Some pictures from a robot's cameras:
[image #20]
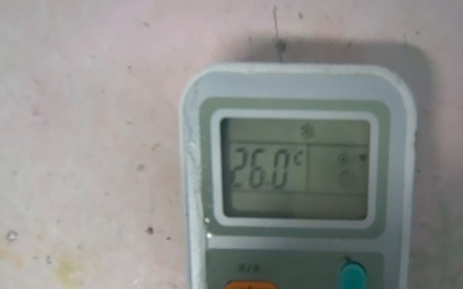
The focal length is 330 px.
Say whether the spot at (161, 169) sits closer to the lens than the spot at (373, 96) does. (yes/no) no
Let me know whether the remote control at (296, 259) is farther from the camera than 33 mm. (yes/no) yes
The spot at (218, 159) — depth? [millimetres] 83 mm
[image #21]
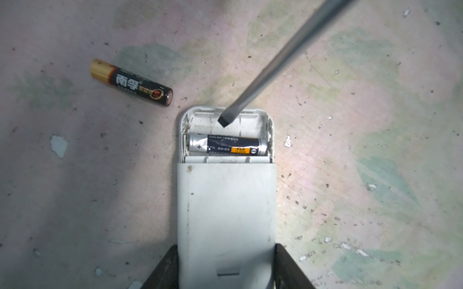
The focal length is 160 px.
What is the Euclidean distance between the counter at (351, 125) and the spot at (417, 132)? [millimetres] 47 mm
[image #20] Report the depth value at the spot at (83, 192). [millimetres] 110 mm
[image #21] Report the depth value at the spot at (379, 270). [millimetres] 108 mm
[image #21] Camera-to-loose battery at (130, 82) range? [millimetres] 89 mm
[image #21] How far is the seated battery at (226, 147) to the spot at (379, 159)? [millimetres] 104 mm
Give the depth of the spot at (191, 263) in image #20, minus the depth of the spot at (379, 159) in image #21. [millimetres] -22 mm
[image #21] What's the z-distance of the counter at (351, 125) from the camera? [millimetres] 106 mm
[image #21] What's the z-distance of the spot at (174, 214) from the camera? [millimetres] 99 mm
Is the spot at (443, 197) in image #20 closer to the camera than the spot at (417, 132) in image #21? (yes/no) yes
